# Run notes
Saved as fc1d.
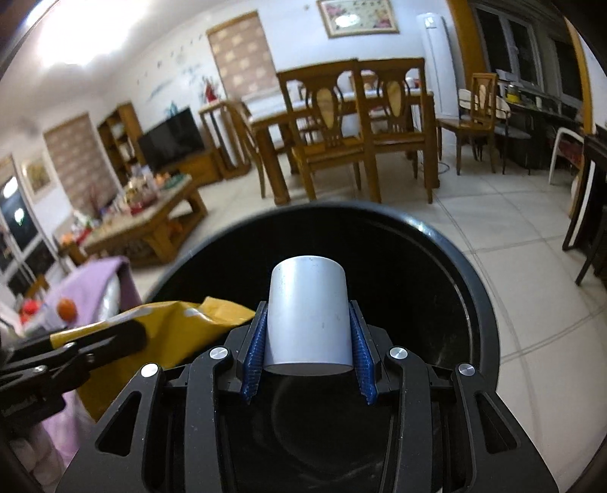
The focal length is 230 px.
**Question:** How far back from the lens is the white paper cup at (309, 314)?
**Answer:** 9.2 cm.

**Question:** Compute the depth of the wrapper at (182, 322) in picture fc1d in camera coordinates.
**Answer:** 13.7 cm.

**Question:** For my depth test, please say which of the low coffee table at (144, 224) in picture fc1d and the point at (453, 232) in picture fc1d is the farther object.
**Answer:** The low coffee table at (144, 224) in picture fc1d.

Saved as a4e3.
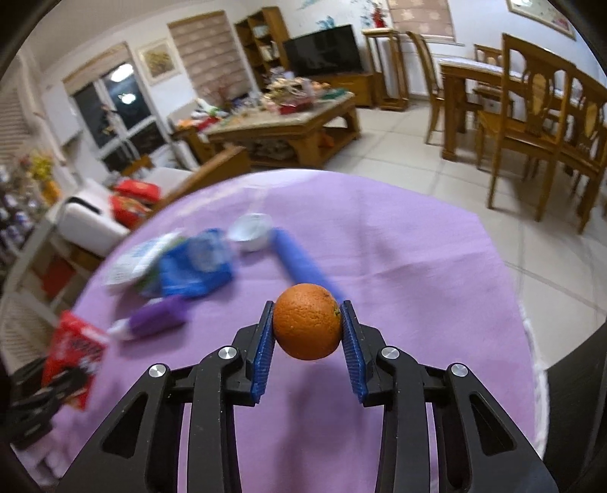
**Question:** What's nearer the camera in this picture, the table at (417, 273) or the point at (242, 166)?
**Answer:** The table at (417, 273).

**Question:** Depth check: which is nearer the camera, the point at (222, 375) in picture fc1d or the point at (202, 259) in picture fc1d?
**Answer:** The point at (222, 375) in picture fc1d.

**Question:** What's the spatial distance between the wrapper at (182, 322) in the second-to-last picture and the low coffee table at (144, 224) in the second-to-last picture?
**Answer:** 180.7 cm.

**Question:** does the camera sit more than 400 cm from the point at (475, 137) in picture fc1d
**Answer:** No.

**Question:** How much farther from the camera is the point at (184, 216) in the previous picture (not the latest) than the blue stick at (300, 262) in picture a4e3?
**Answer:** 198.7 cm.

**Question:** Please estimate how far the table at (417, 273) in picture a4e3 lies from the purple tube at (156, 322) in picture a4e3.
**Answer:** 21.4 cm.

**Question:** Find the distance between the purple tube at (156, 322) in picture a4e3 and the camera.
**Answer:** 16.7 cm.

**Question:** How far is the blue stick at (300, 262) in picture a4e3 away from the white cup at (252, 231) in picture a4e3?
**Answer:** 6.7 cm.

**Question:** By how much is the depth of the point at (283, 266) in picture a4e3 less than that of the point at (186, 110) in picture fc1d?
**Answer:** 237.4 cm.

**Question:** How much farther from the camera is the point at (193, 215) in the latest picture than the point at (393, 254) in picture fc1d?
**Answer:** 9.7 cm.

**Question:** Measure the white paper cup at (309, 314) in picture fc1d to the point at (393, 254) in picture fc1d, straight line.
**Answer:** 13.9 cm.

